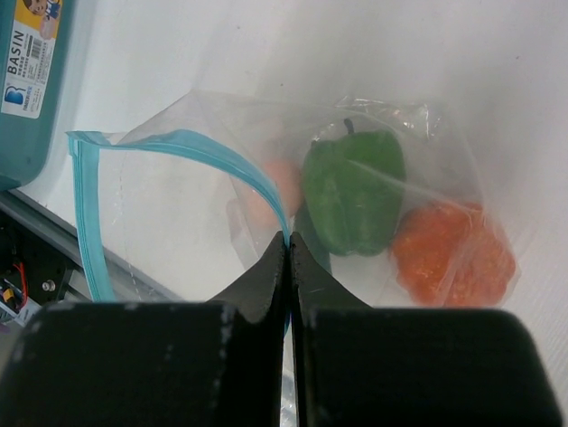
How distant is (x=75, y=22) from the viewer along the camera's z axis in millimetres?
371

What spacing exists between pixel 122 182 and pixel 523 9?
1.265 ft

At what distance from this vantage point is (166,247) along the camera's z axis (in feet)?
1.206

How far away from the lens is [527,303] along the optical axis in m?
0.270

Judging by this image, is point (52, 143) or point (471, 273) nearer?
point (471, 273)

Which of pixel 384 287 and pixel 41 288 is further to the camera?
pixel 41 288

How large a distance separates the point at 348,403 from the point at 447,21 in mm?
311

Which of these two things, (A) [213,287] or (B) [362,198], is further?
(A) [213,287]

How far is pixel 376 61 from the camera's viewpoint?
287mm

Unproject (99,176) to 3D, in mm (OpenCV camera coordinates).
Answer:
(-200, -40, 383)

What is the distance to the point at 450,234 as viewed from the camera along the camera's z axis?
0.265m

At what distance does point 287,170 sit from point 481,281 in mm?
178

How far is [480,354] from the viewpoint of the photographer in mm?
37

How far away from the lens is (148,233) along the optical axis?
14.68 inches

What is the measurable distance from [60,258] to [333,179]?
32.0 centimetres

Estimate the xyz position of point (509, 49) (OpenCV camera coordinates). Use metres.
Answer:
(0.167, -0.122, 0.257)

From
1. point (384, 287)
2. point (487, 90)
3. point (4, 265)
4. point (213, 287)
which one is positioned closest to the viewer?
point (487, 90)

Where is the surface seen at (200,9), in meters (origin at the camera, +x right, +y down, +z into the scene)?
(-0.079, -0.192, 0.331)

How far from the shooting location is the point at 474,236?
0.866 feet

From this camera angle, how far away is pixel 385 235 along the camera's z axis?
289 millimetres

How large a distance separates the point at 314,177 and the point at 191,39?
18.2 cm

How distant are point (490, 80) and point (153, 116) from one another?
0.303 m

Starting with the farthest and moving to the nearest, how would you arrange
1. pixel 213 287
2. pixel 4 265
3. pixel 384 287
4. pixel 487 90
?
1. pixel 4 265
2. pixel 213 287
3. pixel 384 287
4. pixel 487 90
